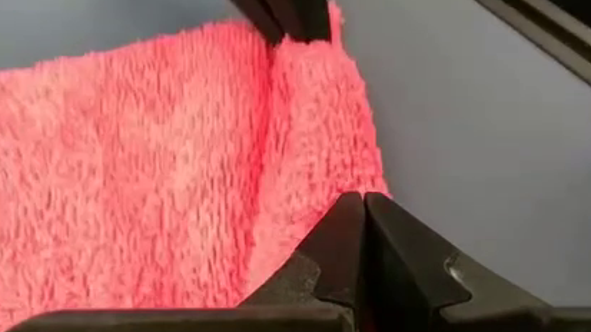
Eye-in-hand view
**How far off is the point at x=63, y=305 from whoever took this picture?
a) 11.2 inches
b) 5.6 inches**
b

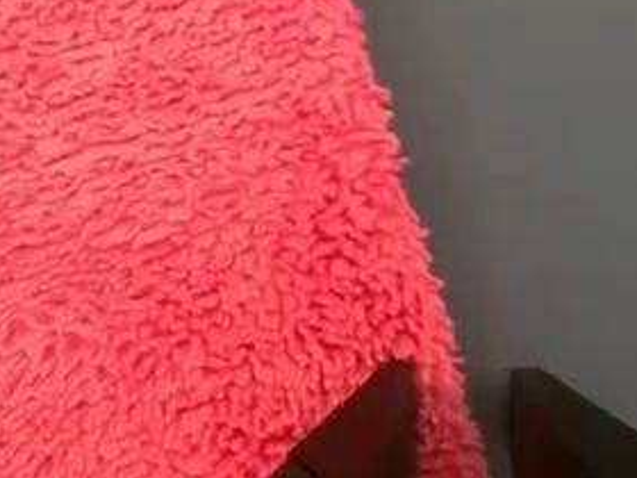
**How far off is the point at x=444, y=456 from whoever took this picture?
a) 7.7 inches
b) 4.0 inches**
b

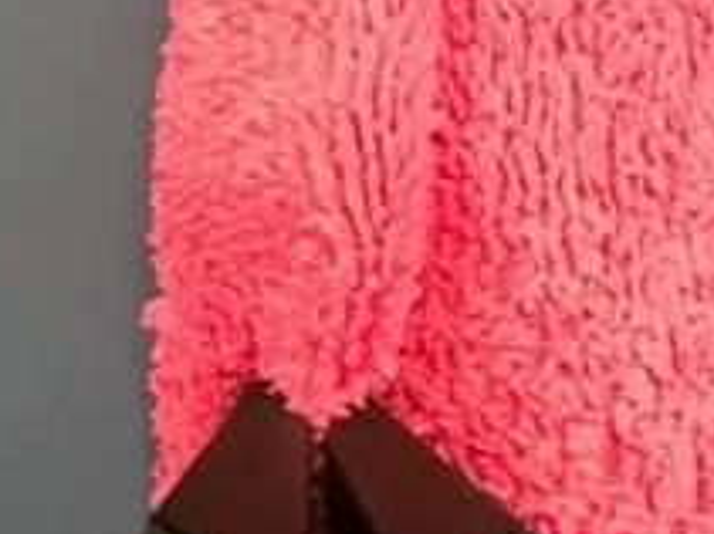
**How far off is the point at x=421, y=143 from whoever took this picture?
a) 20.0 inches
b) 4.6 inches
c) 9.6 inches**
b

